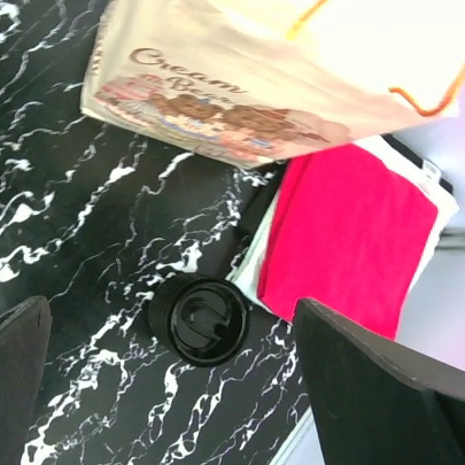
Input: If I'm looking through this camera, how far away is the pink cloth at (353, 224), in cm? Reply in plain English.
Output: The camera sees the pink cloth at (353, 224) at a depth of 53.9 cm.
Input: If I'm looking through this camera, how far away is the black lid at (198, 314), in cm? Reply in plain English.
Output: The camera sees the black lid at (198, 314) at a depth of 45.3 cm.
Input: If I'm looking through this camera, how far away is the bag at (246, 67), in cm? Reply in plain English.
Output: The camera sees the bag at (246, 67) at a depth of 28.8 cm.
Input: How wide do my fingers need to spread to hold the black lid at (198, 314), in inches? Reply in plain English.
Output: Width-wise, the black lid at (198, 314) comes in at 3.9 in.
